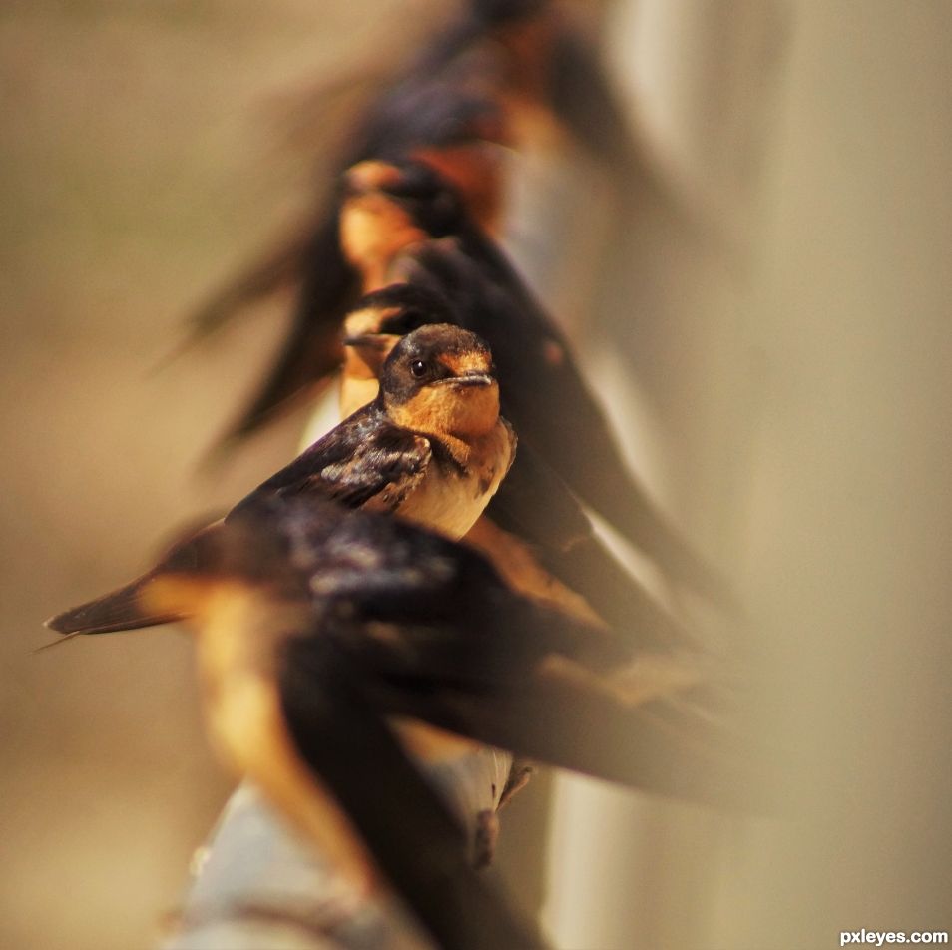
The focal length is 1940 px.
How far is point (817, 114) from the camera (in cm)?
47.8
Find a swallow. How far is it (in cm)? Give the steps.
Pixel: (375, 460)
Edges: (60, 632), (495, 392)
Apparent size = √((495 − 60)² + (632 − 392)²) = 497 px
Real size ≈ 12.5 cm
Distance from the camera = focal length × real size / apparent size = 1940 × 12.5 / 497 = 48.8 cm
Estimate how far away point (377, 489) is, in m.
0.476
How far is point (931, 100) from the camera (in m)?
0.449
